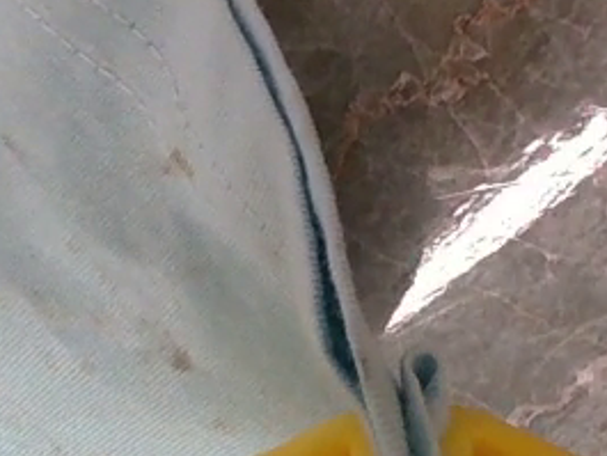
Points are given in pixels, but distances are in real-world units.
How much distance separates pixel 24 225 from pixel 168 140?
2.8 cm

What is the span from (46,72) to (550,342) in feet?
0.28

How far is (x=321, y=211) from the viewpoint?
130 millimetres

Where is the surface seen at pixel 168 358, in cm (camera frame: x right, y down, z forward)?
(-2.1, 2.0, 14.8)

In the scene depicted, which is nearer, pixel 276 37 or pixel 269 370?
pixel 276 37

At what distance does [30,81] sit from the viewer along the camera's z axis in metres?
0.13

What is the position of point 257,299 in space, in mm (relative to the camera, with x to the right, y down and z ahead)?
(-7, 10, 139)

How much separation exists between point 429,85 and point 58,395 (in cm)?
8.0

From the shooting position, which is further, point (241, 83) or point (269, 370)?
point (269, 370)

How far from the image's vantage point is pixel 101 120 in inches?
5.11

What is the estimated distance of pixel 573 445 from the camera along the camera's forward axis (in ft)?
0.49

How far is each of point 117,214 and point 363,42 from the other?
45 millimetres

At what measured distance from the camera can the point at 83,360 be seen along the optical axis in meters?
0.15

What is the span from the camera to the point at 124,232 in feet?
0.45

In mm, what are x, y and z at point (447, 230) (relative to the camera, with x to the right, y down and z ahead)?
(22, 0, 134)

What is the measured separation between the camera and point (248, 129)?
5.00 inches

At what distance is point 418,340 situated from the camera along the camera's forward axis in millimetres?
144

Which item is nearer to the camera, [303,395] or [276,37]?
[276,37]

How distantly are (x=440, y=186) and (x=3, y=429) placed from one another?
0.09m

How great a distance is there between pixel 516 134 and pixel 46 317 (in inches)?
3.08

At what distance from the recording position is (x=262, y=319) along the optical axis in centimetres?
14.0
